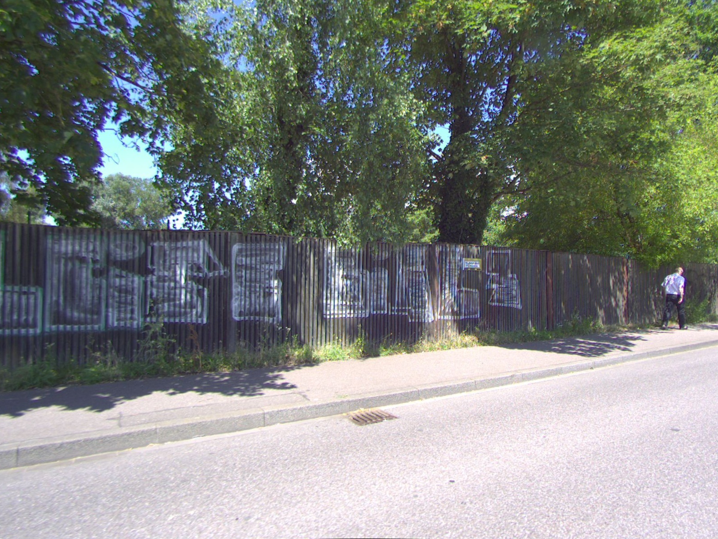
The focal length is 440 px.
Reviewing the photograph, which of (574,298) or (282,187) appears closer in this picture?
(282,187)

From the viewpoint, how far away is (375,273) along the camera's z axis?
27.5ft

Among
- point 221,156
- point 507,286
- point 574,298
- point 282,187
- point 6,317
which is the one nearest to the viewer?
point 6,317

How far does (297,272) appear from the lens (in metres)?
7.64

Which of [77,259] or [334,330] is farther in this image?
[334,330]

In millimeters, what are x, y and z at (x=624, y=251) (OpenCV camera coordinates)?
(8645, -562, 14125)

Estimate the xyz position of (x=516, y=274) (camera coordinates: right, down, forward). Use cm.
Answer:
(381, 11, 1056)

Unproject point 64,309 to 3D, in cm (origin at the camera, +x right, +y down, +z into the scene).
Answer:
(-399, 52, 610)

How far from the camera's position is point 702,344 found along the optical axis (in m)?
10.2

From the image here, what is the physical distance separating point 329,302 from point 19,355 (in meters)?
4.41

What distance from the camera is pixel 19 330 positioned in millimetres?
5852

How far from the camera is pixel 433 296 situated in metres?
9.01

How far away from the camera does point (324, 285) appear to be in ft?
25.9

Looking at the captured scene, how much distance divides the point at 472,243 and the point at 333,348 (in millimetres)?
4131

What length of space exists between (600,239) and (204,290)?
40.0 feet

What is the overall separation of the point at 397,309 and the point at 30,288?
5762 millimetres

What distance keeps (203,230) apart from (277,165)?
161 cm

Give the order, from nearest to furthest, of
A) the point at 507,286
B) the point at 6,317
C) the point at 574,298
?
the point at 6,317, the point at 507,286, the point at 574,298

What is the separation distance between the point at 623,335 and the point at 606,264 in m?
3.33

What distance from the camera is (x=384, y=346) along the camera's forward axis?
8.09 meters

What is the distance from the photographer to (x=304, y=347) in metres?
7.12

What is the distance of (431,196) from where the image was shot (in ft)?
41.6

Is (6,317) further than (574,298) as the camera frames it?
No
